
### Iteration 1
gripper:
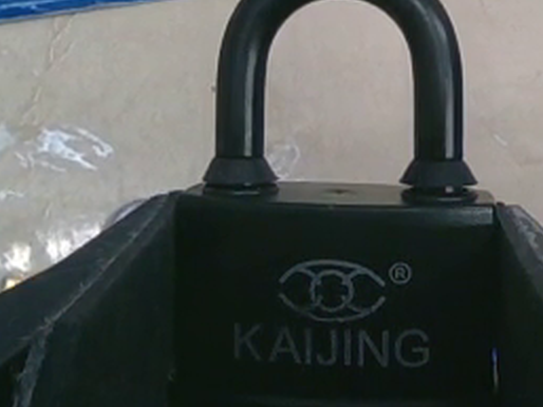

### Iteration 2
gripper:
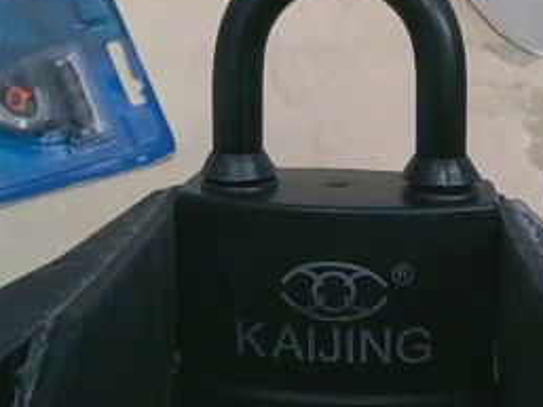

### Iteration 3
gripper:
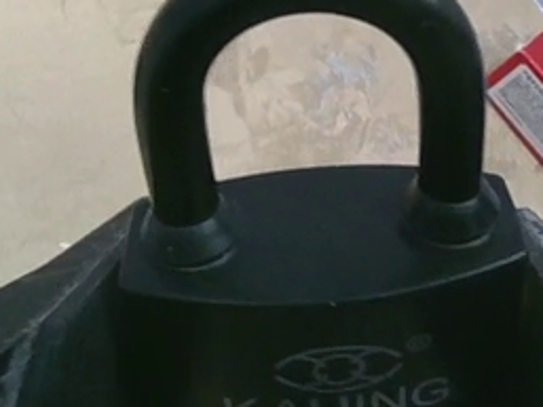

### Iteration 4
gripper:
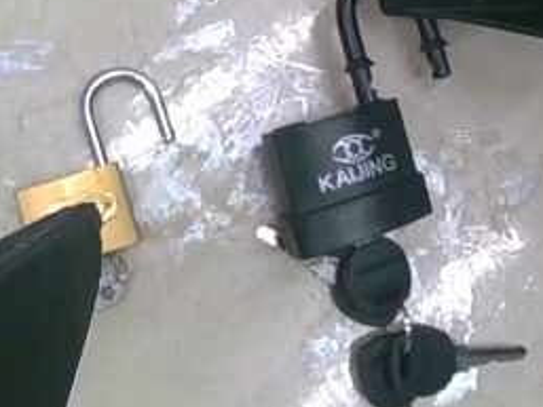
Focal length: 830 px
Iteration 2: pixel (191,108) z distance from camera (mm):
404
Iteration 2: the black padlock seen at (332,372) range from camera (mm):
129
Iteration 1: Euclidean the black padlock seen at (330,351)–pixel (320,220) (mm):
20
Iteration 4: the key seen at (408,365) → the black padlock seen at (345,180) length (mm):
74
